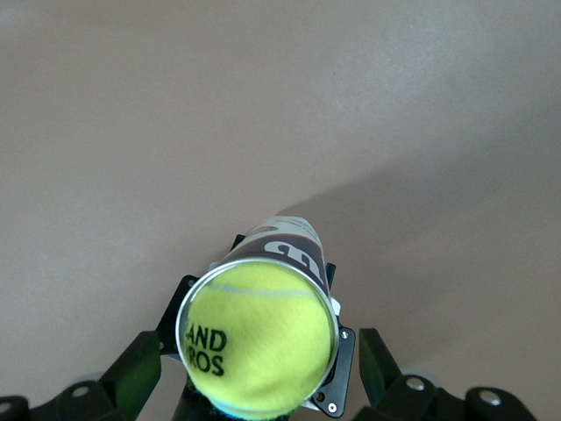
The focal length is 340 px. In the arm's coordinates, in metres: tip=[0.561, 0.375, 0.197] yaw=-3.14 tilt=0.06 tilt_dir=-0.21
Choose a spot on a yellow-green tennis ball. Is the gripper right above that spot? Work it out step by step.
Yellow-green tennis ball: pixel (256, 350)
Spot straight below the gripper: (260, 335)
Error right in the image: about 0.001 m
Error up in the image: about 0.006 m (as if seen from straight overhead; perspective puts the point's pixel below the landing spot)
Image right, in the arm's axes = (cos(yaw), sin(yaw)) = (cos(-3.14), sin(-3.14)) = (-1.000, -0.002)
Image up, in the arm's axes = (-sin(yaw), cos(yaw)) = (0.002, -1.000)
Move = error right * image right + error up * image up = 0.001 * (-1.000, -0.002) + 0.006 * (0.002, -1.000) = (-0.001, -0.006) m
Goal = tip + move = (0.561, 0.375) + (-0.001, -0.006) = (0.560, 0.369) m
Distance to move = sqrt((-0.001)^2 + (-0.006)^2) = 0.006 m
Lined up (within 0.02 m)? 0.006 < 0.02, so yes
